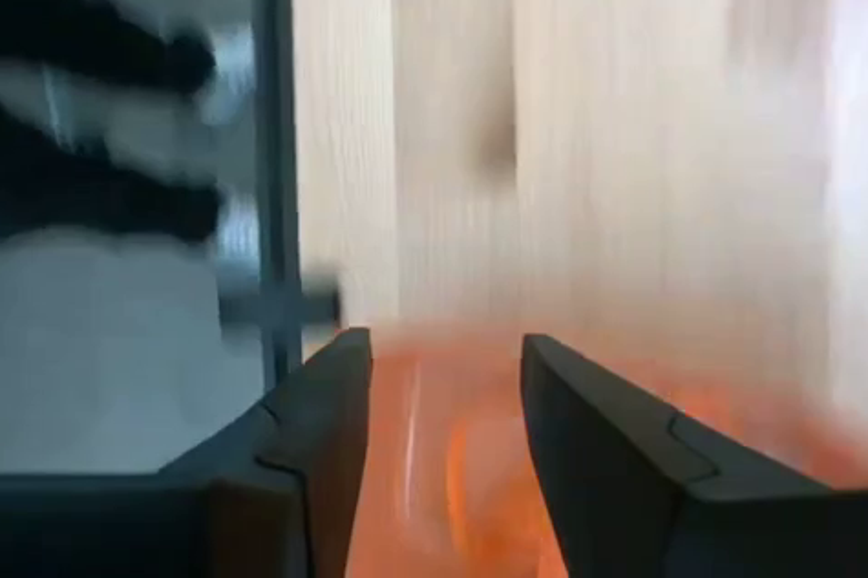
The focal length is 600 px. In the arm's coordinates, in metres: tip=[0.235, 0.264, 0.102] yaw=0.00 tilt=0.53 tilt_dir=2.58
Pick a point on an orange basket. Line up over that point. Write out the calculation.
Orange basket: pixel (446, 432)
Going straight down, the gripper lands at: (565, 281)
Error right in the image ~ -0.041 m
Error up in the image ~ -0.059 m
Image right, in the arm's axes = (cos(yaw), sin(yaw)) = (cos(0.00), sin(0.00)) = (1.000, 0.000)
Image up, in the arm's axes = (-sin(yaw), cos(yaw)) = (0.000, 1.000)
Move = error right * image right + error up * image up = -0.041 * (1.000, 0.000) + (-0.059) * (0.000, 1.000) = (-0.041, -0.059) m
Goal = tip + move = (0.235, 0.264) + (-0.041, -0.059) = (0.194, 0.205) m
Length of the move = sqrt((-0.041)**2 + (-0.059)**2) = 0.072 m
Already lined up (within 0.02 m)? 0.072 >= 0.02, so no
